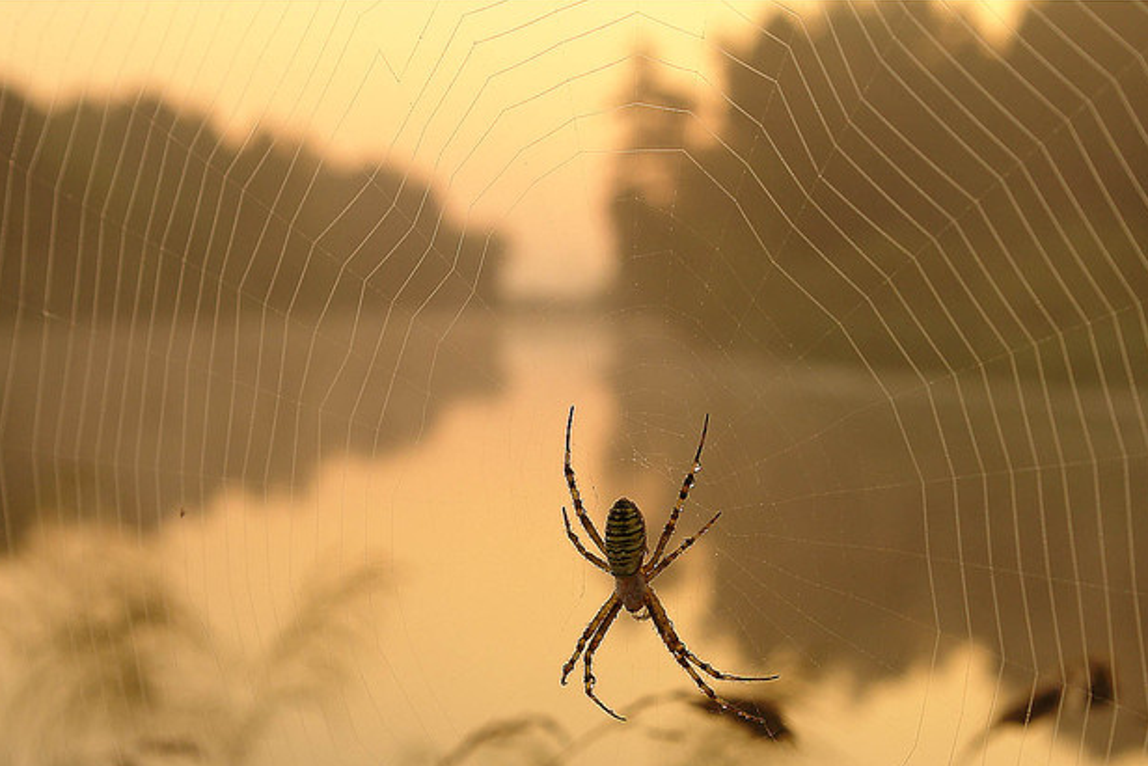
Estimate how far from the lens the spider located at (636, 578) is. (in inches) around 6.2in
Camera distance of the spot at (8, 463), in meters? around 0.139m
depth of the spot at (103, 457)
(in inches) around 5.5in
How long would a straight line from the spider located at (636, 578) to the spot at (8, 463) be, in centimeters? around 7.1cm
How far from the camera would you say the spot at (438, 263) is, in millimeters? around 139mm
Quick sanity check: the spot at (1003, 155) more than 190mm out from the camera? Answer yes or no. no
